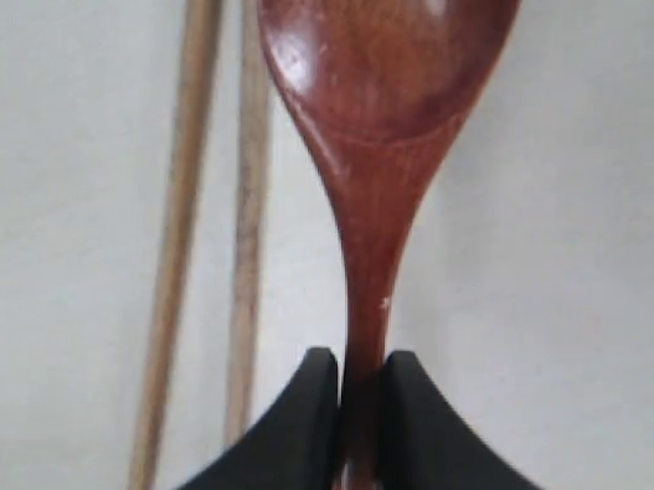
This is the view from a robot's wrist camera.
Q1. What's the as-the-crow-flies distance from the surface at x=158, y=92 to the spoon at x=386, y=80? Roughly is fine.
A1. 67 millimeters.

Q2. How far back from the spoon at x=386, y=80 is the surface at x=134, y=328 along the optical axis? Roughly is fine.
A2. 67 millimeters.

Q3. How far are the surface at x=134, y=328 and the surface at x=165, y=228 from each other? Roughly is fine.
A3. 31 millimeters.

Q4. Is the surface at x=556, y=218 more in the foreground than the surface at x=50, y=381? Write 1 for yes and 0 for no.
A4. 1

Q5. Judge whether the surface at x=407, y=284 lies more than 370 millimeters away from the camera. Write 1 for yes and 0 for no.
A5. 0

